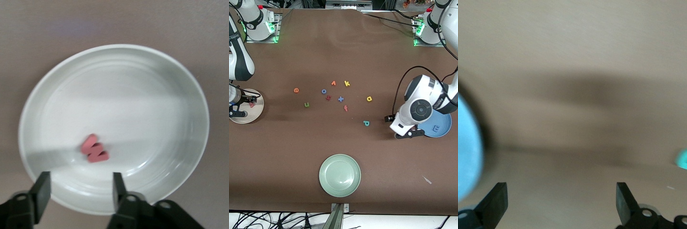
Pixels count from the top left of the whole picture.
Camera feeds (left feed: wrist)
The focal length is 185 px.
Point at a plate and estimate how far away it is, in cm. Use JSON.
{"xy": [179, 81], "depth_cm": 18.5}
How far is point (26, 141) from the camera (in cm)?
19.0
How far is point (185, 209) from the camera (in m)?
0.27
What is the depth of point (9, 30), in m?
0.17
